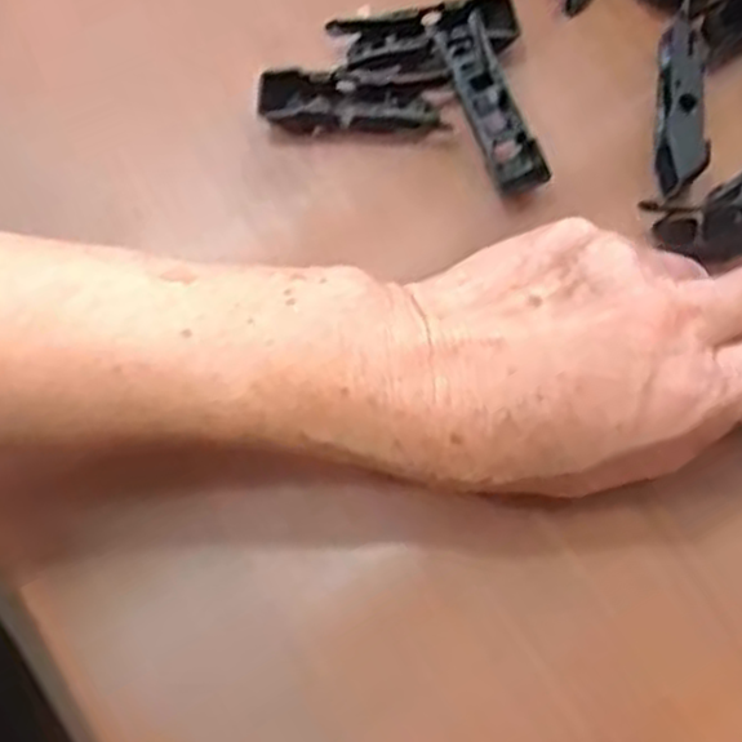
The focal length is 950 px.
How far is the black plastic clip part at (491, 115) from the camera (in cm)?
33.6
